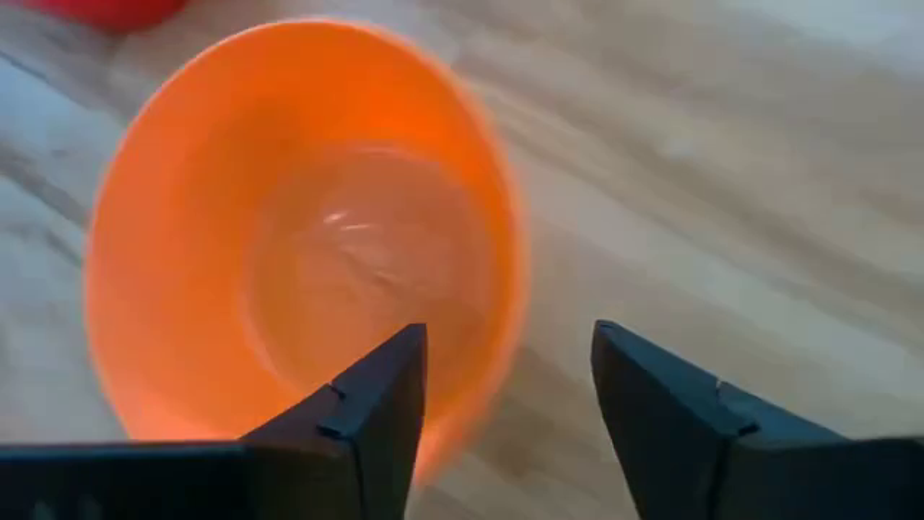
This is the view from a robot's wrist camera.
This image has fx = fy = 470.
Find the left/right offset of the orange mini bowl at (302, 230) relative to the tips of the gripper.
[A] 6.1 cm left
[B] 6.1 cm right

A

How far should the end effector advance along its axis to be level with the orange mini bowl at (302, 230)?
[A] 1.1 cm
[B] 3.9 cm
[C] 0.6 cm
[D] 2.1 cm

B

